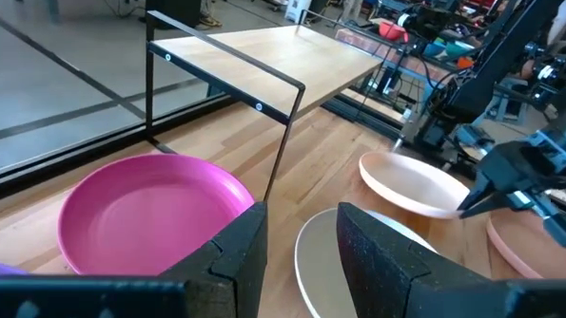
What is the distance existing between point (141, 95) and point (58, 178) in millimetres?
2061

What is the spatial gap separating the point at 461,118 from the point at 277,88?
17.51 inches

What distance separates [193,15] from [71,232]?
12.368 feet

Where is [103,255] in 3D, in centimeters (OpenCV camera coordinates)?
(-16.8, 9.0, 28.1)

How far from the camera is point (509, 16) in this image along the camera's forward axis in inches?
20.60

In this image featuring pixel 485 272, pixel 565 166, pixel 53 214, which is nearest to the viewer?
pixel 53 214

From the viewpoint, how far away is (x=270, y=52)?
45.4 cm

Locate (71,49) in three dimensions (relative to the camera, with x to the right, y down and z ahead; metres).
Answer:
(-1.710, -0.885, 2.455)

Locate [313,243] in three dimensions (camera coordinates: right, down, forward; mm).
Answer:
(35, 99, 360)

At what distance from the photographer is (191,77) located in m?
2.693

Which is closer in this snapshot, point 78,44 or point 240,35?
point 240,35

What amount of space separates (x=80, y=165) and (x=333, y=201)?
13.26 inches

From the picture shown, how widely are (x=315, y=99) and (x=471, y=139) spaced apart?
0.232m

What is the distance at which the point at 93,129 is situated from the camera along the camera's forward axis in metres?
1.755

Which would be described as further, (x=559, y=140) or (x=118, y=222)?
(x=559, y=140)

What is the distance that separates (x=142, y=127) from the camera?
0.438m

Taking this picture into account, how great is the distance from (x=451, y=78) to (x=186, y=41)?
0.510 m

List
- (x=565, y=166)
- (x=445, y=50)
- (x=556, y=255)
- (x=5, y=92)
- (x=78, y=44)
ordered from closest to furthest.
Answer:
(x=565, y=166)
(x=556, y=255)
(x=445, y=50)
(x=5, y=92)
(x=78, y=44)

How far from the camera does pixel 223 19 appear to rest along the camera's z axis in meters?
3.831

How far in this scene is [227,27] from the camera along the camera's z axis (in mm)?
3612

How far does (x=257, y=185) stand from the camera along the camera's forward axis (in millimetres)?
434

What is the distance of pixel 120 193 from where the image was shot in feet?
1.128

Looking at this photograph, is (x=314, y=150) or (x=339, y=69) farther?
(x=314, y=150)
